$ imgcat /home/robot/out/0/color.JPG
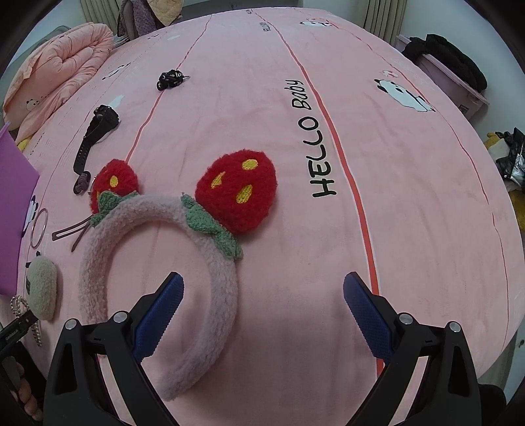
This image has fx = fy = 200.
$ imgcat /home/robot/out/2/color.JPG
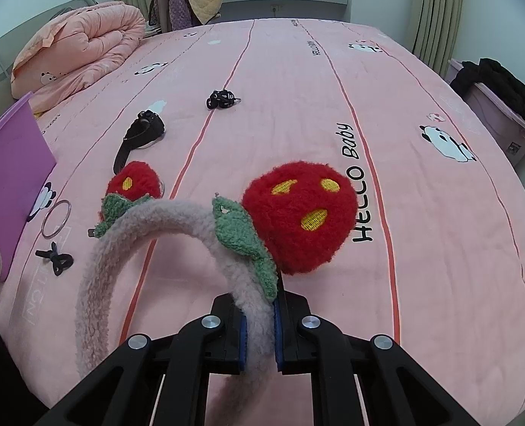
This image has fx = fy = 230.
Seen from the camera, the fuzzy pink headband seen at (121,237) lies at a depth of 12.0cm.
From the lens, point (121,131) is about 38.5cm away.
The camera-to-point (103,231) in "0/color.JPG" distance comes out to 13.2cm.
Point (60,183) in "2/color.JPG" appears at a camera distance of 31.5cm.
